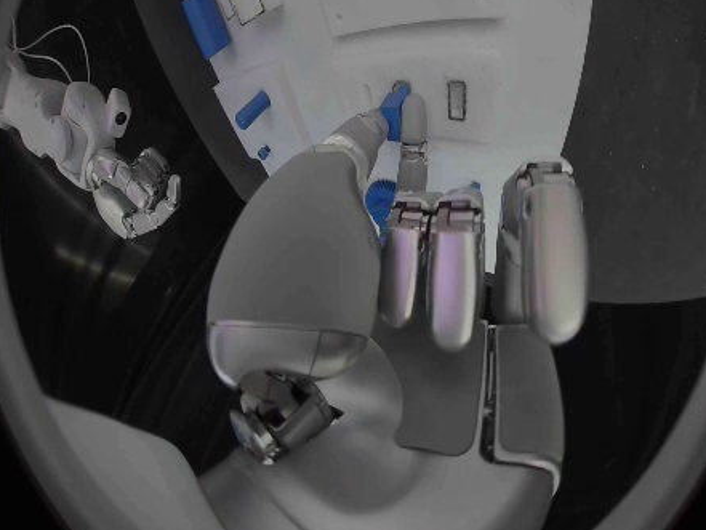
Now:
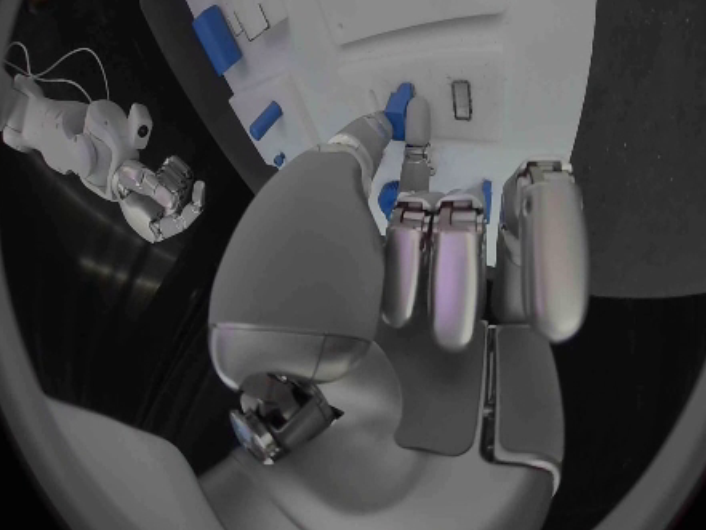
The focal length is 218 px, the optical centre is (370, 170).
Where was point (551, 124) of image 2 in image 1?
[541, 129]
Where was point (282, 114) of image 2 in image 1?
[270, 105]
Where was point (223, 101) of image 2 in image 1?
[208, 89]
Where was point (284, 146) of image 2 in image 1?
[270, 139]
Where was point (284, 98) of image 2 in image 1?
[273, 88]
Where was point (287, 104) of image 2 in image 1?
[276, 95]
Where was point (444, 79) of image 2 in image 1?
[440, 78]
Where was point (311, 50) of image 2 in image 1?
[305, 40]
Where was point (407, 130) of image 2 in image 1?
[403, 128]
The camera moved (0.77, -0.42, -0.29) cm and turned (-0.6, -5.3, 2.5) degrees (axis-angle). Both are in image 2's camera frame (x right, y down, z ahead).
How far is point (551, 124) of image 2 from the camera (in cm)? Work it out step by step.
Match in image 1: (541, 129)
Lens distortion: too large to triangulate
Estimated depth ≈ 10.6 cm
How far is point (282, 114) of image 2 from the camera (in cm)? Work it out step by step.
Match in image 1: (270, 105)
Lens distortion: too large to triangulate
Estimated depth ≈ 21.7 cm
